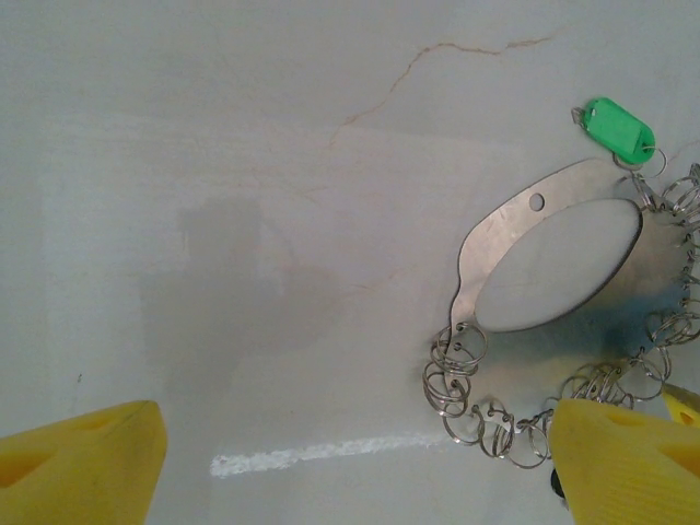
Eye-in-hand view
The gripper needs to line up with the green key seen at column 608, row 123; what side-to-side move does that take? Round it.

5 inches right

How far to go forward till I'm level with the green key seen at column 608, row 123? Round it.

6 inches

